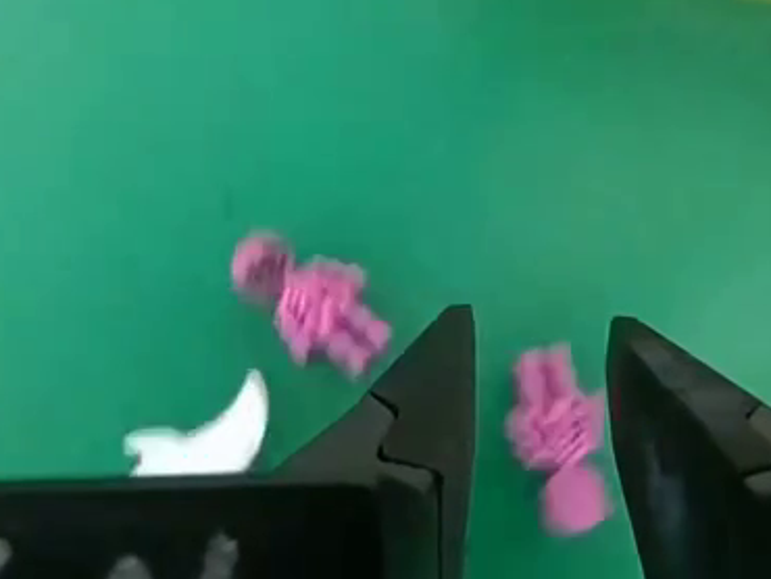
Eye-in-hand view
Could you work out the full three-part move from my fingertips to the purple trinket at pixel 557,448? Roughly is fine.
Right: 0.01m, then down: 0.03m, then forward: 0.02m.
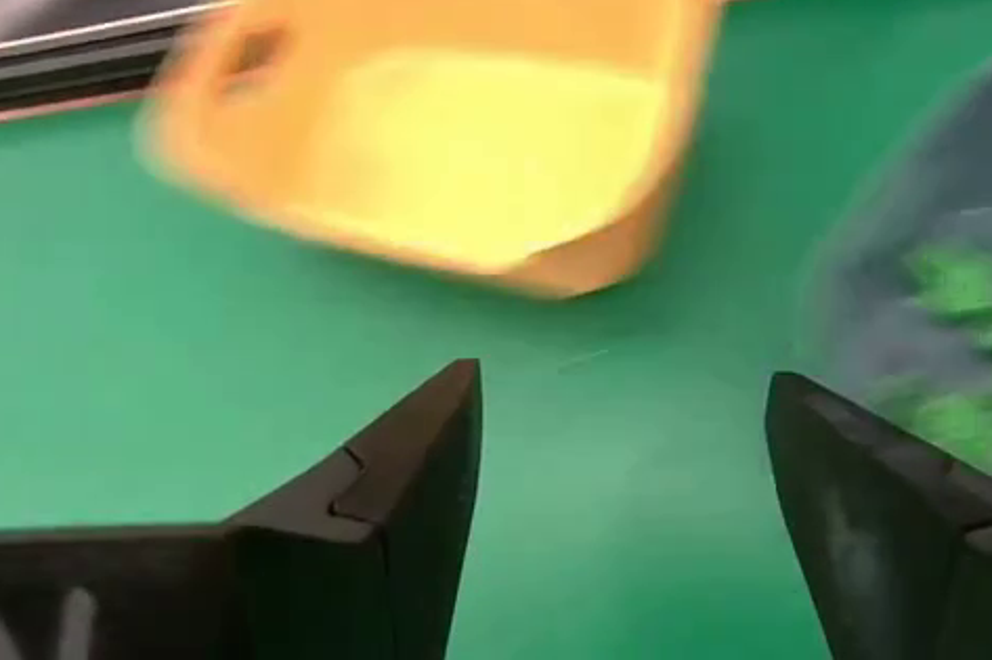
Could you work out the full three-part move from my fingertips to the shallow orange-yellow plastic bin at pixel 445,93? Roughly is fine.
Left: 0.06m, then up: 0.03m, then forward: 0.17m.
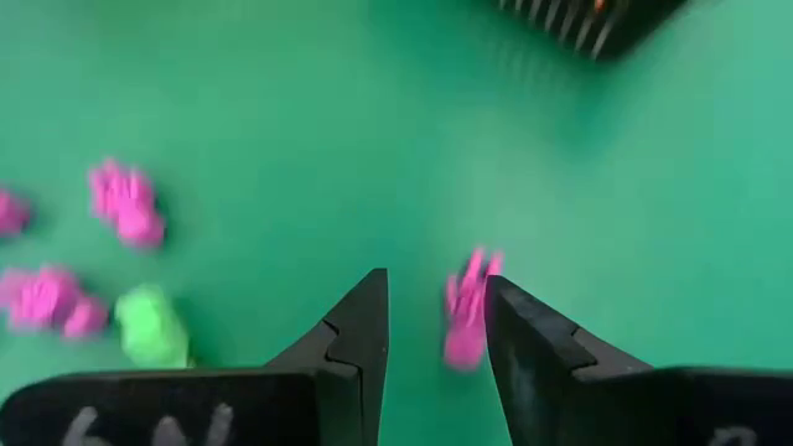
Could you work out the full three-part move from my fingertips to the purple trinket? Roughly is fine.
Right: 0.01m, then down: 0.02m, then forward: 0.02m.
